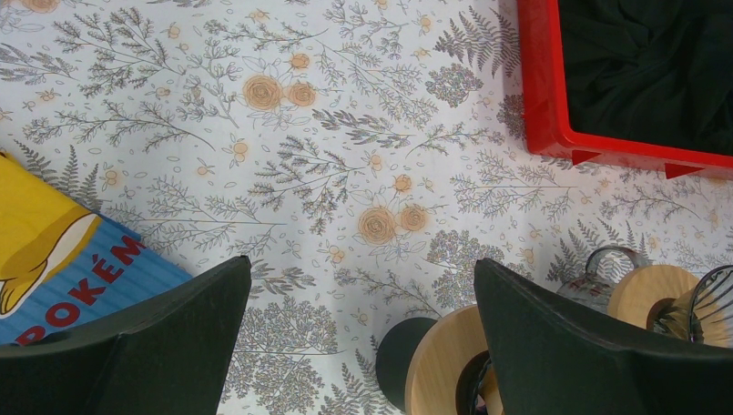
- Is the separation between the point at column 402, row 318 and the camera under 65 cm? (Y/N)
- Y
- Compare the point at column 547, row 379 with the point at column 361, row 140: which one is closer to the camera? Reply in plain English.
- Of the point at column 547, row 379 and the point at column 361, row 140, the shallower in depth is the point at column 547, row 379.
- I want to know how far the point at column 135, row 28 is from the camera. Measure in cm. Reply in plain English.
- The point at column 135, row 28 appears at a camera distance of 39.2 cm.
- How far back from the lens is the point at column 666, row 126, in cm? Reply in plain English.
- The point at column 666, row 126 is at a depth of 48.3 cm.
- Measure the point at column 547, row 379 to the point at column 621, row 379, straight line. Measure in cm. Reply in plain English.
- The actual distance between the point at column 547, row 379 and the point at column 621, row 379 is close to 2.9 cm.
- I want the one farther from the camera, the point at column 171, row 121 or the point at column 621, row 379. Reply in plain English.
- When the point at column 171, row 121 and the point at column 621, row 379 are compared by camera distance, the farther is the point at column 171, row 121.
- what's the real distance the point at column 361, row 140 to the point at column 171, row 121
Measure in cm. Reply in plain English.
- The point at column 361, row 140 and the point at column 171, row 121 sit about 18.9 cm from each other.
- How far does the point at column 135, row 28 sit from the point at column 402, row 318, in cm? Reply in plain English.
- Taking depth into account, the point at column 402, row 318 and the point at column 135, row 28 are 39.4 cm apart.
